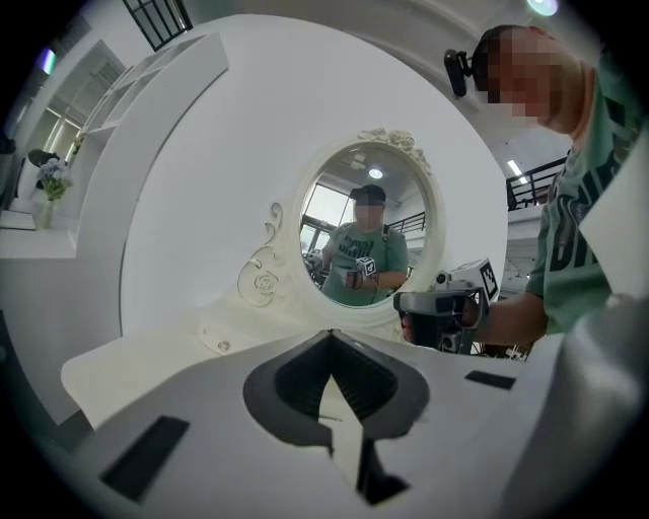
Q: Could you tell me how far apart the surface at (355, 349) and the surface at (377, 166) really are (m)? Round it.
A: 0.59 meters
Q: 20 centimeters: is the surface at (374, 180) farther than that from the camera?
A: yep
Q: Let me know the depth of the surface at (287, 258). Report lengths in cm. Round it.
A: 42 centimeters
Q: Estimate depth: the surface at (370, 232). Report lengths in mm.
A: 490 millimeters
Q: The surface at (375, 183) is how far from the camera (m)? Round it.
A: 0.50 meters
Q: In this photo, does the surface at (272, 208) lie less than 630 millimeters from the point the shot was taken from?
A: yep
